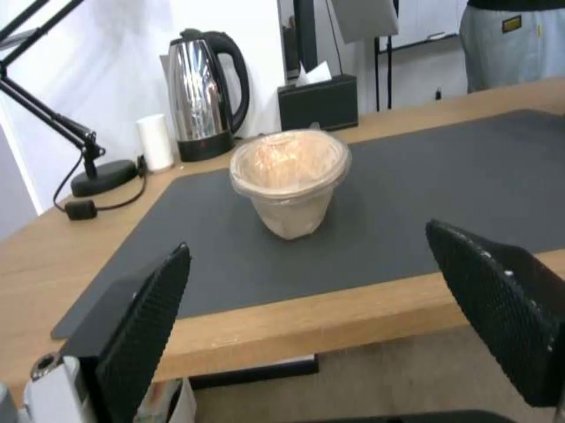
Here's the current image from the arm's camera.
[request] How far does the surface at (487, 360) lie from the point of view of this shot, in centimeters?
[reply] around 113.8cm
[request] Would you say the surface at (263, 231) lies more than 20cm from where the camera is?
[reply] yep
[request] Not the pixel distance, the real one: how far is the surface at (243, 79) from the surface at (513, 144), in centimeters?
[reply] around 58.4cm
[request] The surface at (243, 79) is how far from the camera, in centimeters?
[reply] around 74.7cm
